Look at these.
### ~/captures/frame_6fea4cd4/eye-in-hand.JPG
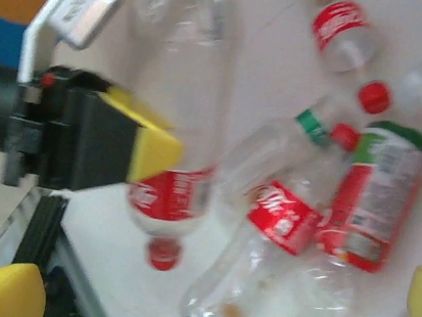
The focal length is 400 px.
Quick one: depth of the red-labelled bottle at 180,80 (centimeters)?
24.1cm.
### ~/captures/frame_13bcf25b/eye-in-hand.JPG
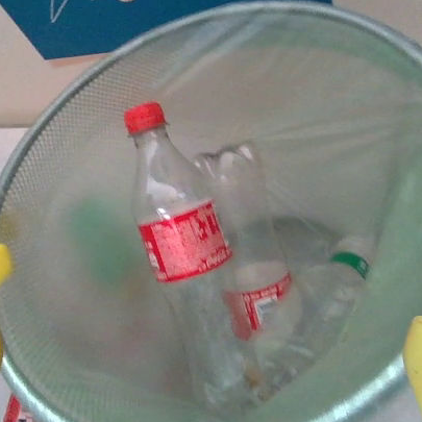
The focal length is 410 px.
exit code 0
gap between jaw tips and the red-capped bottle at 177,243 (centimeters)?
19.4cm.
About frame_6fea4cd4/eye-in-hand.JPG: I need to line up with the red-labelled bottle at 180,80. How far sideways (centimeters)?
Left: 2.7cm.
